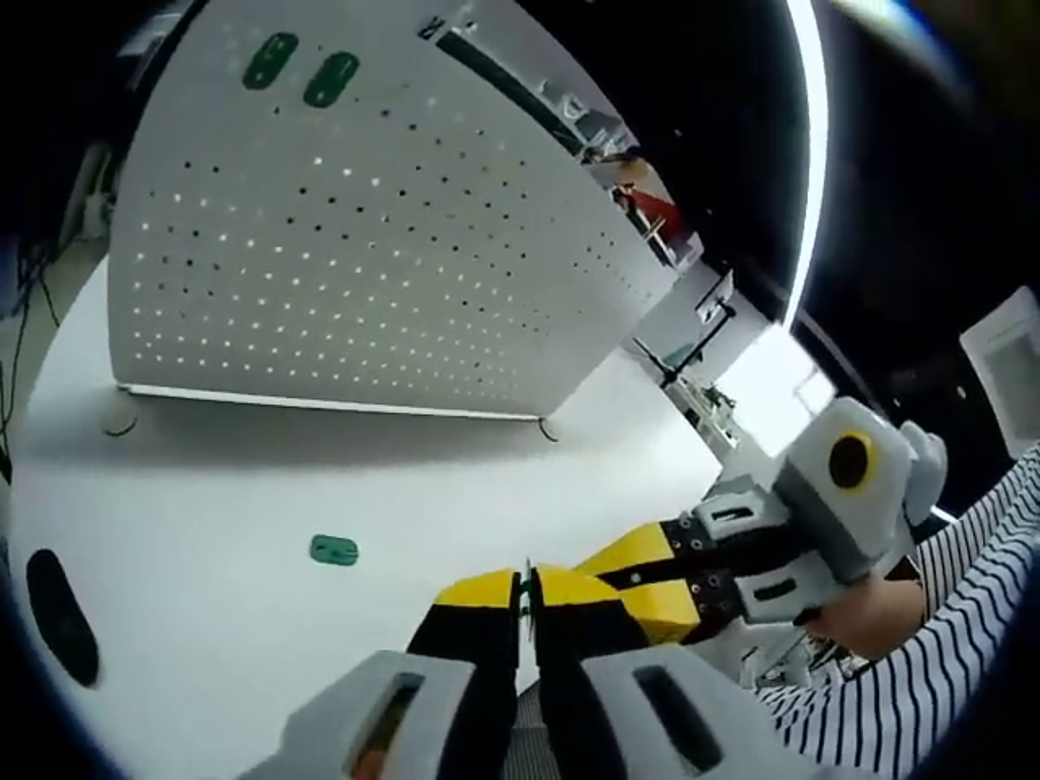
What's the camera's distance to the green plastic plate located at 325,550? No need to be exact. 0.25 meters
